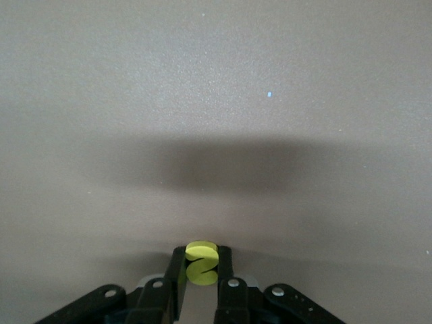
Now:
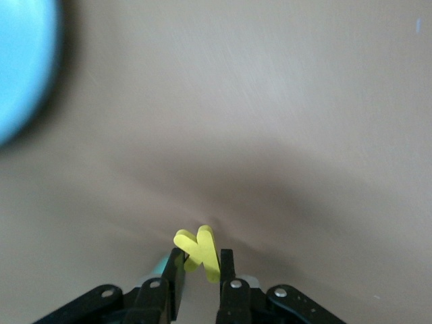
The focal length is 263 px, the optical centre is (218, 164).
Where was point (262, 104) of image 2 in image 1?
[146, 226]
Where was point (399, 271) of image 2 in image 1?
out of view
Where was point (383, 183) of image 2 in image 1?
[300, 261]
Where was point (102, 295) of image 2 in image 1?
on the gripper
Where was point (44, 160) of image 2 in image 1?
out of view
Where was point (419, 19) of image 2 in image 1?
[265, 95]
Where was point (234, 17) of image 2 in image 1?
[81, 149]
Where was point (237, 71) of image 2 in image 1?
[107, 201]
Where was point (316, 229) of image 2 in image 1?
out of view
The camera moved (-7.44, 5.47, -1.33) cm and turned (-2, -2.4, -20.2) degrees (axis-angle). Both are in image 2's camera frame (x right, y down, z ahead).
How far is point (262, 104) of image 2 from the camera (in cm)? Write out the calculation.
Match in image 1: (146, 226)
Lens distortion: small
Without the rotation = (146, 226) rotated by (2, 2.4, 20.2) degrees = (143, 190)
Disparity in x = 143 − 262 = -119 px
Pixels from centre = 143 − 218 = -75 px
Depth = (focal length × move right − pixels from centre × move ahead) ÷ disparity = (263 × (-7.44) − (-75) × (-1.33)) ÷ (-119) = (-1956.72 − 99.75) ÷ (-119) = -2056.47 ÷ (-119) = 17.3 cm
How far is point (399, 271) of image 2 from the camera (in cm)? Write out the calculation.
Match in image 1: out of view, so can't triangulate
Depth ≈ 17.6 cm
